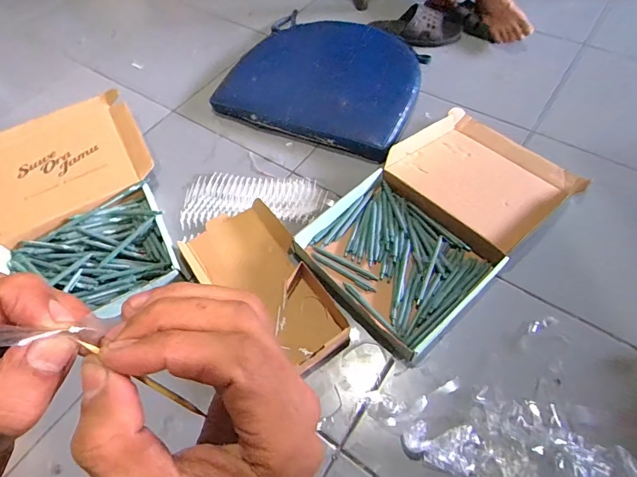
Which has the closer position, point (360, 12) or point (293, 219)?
point (293, 219)

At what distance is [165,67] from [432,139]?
31.59 inches

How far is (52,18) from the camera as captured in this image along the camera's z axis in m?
1.31

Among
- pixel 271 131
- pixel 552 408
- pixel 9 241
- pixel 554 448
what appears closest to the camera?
pixel 554 448

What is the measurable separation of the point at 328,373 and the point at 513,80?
0.89 metres

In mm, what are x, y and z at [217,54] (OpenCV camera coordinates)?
(-293, -538, 1142)

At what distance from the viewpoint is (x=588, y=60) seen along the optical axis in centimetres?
102.5

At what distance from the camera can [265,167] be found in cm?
90.7

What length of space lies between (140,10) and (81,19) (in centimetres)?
19.3

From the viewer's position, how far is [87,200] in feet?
2.69

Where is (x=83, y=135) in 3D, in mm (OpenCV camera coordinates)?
(-534, -233, 890)

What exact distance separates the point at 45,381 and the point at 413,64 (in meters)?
1.04

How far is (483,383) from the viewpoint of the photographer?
2.008 ft

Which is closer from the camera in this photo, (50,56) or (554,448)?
(554,448)

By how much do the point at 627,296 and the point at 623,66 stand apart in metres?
0.65

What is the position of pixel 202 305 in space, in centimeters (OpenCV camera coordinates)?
(-4.6, 2.7, 15.5)

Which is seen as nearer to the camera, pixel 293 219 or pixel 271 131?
pixel 293 219

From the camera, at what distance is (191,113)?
1015 mm

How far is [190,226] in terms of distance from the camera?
0.83 m

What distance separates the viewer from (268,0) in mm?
1239

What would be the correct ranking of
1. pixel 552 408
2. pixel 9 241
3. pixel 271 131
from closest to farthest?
pixel 552 408 → pixel 9 241 → pixel 271 131

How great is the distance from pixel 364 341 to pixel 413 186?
32.9 cm

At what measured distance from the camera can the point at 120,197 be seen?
0.83m
